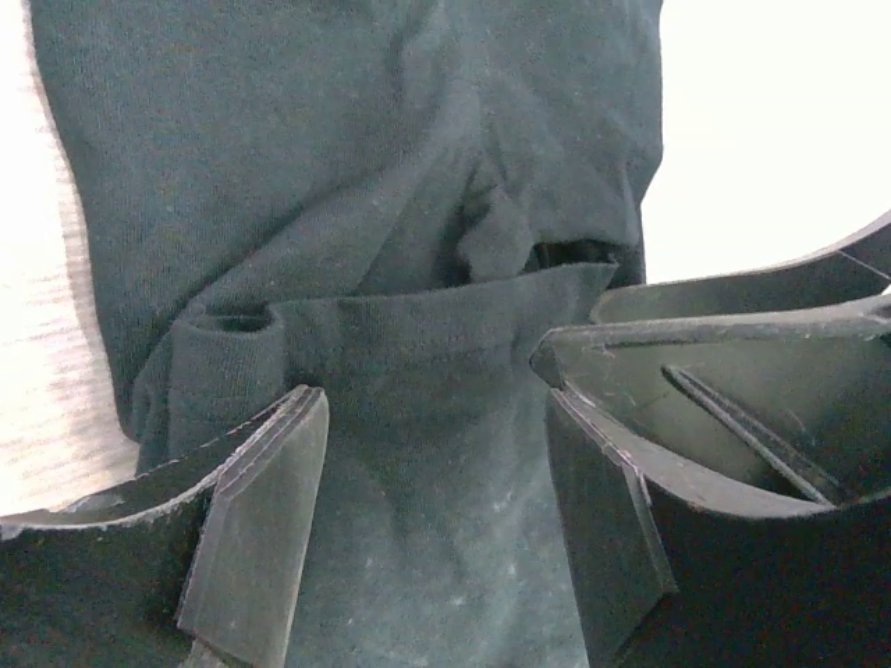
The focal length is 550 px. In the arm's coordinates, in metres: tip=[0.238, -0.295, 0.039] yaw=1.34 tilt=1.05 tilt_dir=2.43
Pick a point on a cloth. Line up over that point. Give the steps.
Cloth: pixel (357, 198)
Spot straight below the gripper: (401, 398)
Offset right in the picture: about -0.017 m
Offset up in the picture: about 0.056 m
Picture right, in the arm's axes = (cos(yaw), sin(yaw)) = (cos(1.34), sin(1.34)) = (0.229, 0.973)
Picture up, in the arm's axes = (-sin(yaw), cos(yaw)) = (-0.973, 0.229)
Move = offset right * picture right + offset up * picture up = -0.017 * (0.229, 0.973) + 0.056 * (-0.973, 0.229) = (-0.058, -0.004) m
Target = tip + move = (0.238, -0.295) + (-0.058, -0.004) = (0.180, -0.299) m
Length of the move = sqrt((-0.058)^2 + (-0.004)^2) = 0.058 m
Already lined up (within 0.02 m)? 0.058 >= 0.02, so no
